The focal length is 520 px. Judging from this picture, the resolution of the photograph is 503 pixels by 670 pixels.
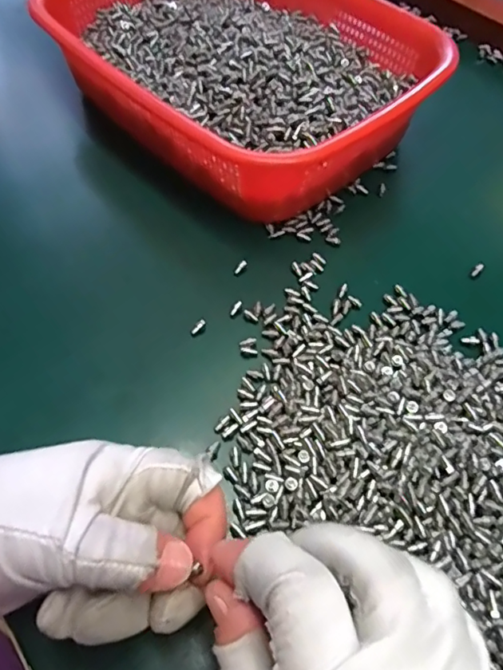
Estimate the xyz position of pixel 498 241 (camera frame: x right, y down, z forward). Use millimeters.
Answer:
(169, -64, 355)

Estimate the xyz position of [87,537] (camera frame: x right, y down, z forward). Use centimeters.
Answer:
(-5.6, 7.0, 18.1)

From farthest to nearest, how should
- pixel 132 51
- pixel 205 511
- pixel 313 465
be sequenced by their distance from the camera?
1. pixel 132 51
2. pixel 313 465
3. pixel 205 511

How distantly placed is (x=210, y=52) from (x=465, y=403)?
296 mm

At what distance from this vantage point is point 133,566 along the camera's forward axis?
0.18m

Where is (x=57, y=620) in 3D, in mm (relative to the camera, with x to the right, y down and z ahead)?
(-69, 100, 187)

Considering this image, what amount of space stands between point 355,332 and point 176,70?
236 mm

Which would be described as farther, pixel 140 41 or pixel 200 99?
pixel 140 41

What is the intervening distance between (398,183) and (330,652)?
320 millimetres

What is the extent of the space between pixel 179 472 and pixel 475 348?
0.621 ft

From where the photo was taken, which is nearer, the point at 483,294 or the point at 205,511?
the point at 205,511

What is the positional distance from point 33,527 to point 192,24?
14.90 inches

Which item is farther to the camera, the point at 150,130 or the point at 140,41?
the point at 140,41

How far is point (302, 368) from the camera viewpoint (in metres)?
0.29

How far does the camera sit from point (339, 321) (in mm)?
311

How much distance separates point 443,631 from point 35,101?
75.96 inches

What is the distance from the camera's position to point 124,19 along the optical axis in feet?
1.35

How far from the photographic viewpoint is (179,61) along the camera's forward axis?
1.242 feet

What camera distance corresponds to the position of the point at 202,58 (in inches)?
14.50

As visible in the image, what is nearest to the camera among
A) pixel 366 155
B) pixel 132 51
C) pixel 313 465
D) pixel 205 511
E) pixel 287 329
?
pixel 205 511

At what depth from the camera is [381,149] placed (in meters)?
0.36

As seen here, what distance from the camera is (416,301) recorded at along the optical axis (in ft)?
1.05

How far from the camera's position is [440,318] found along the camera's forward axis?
0.31 meters
